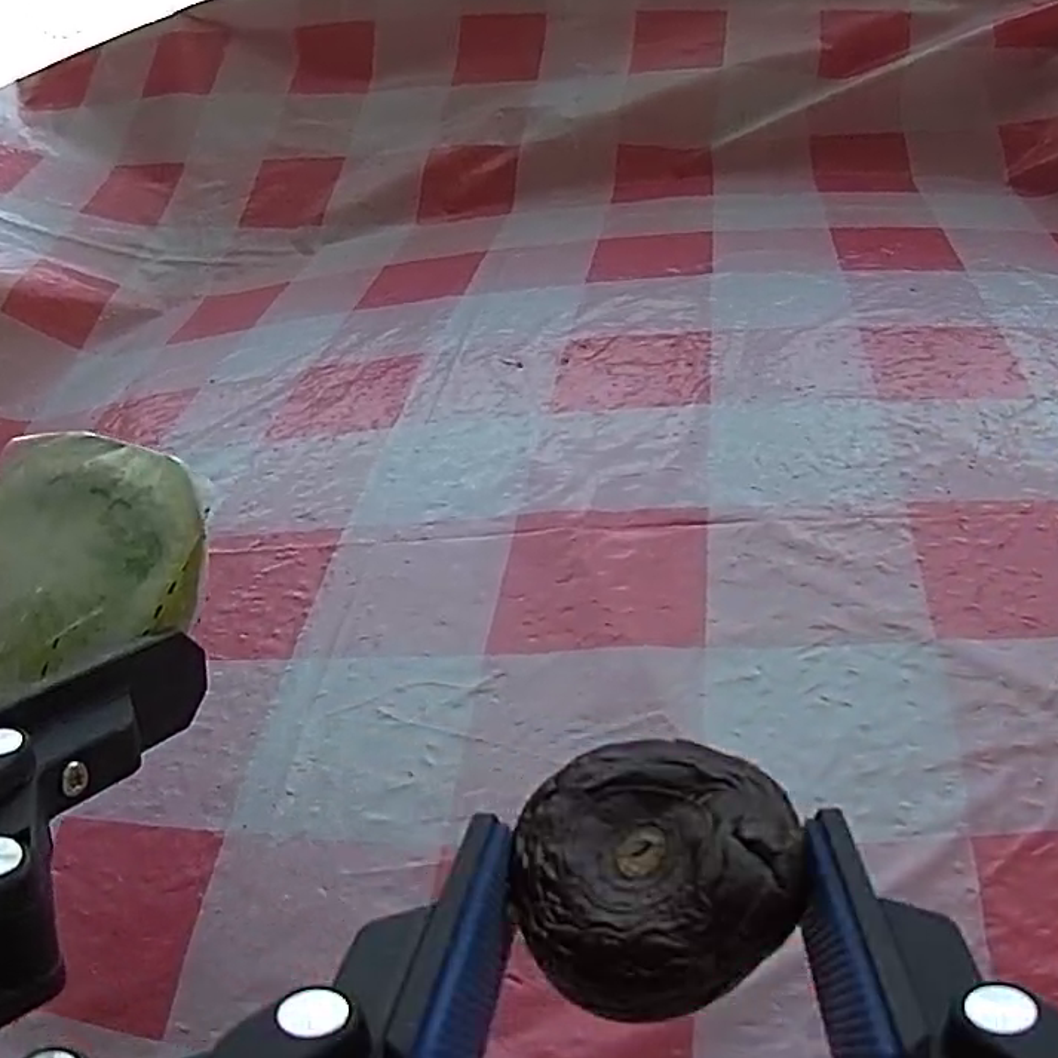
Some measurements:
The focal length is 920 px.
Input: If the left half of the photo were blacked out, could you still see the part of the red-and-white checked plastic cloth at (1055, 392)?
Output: yes
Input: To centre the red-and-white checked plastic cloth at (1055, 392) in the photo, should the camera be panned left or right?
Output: right
